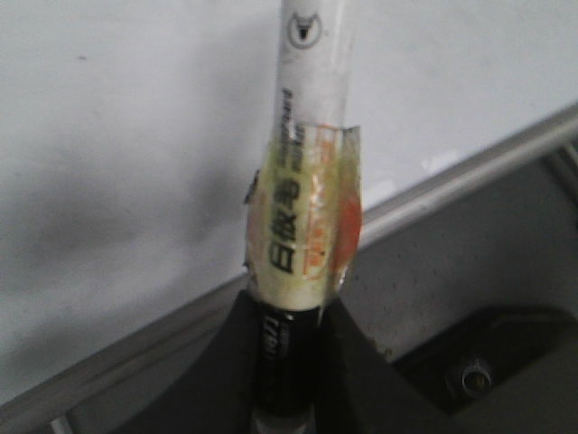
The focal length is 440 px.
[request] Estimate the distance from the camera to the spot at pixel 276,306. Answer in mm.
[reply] 93
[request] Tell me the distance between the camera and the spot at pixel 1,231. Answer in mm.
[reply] 142
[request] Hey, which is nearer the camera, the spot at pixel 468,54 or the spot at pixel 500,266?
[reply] spot at pixel 468,54
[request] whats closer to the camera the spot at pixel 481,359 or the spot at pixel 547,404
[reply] spot at pixel 547,404
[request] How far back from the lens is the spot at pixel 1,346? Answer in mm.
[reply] 166
